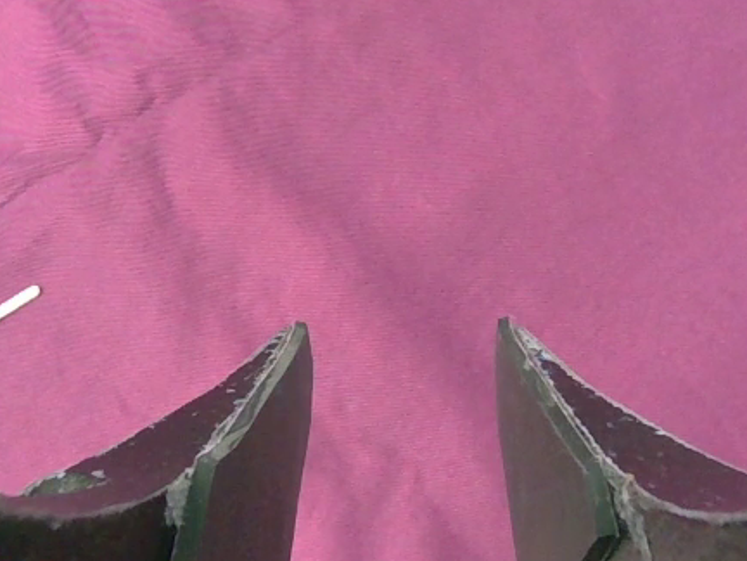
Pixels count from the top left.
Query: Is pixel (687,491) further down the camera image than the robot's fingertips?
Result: yes
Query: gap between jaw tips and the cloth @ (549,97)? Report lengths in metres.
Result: 0.188 m
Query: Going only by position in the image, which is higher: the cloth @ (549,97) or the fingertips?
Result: the cloth @ (549,97)
